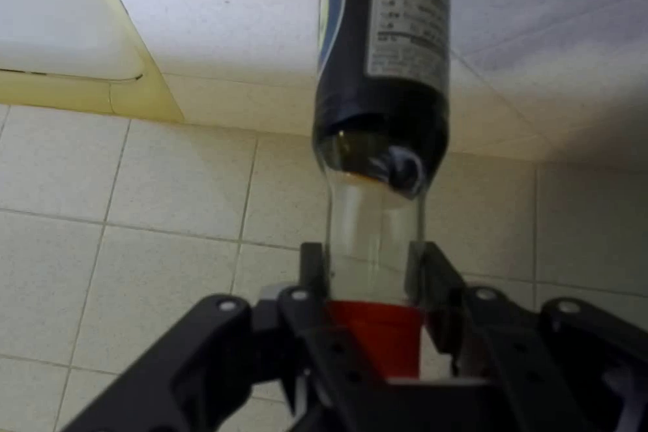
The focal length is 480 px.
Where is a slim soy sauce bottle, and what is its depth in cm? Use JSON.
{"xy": [379, 134], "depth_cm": 14.5}
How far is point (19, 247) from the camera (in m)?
0.367
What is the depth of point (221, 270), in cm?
35.4
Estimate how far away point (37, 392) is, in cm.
34.0
